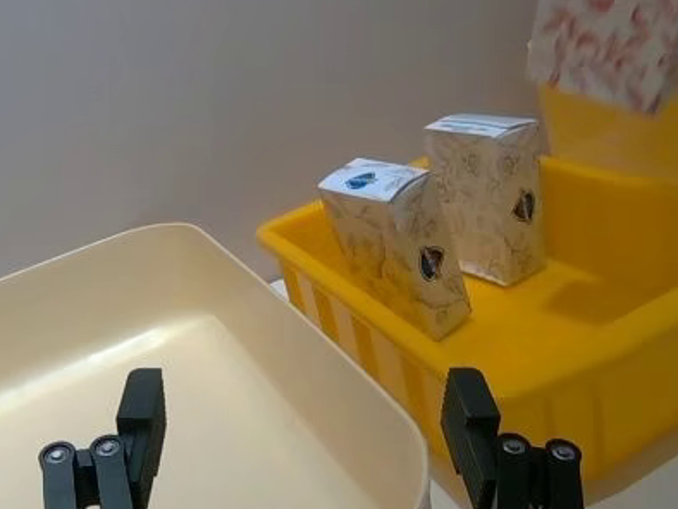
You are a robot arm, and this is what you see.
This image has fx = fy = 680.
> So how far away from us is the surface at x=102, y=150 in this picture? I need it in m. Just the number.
0.441
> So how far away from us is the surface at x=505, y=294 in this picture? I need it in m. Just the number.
0.430
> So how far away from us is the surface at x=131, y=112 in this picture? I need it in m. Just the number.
0.443
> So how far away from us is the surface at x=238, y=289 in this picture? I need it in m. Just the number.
0.403
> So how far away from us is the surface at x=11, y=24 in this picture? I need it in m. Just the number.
0.394
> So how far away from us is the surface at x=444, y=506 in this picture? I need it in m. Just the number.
0.289
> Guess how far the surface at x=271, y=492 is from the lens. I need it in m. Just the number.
0.322
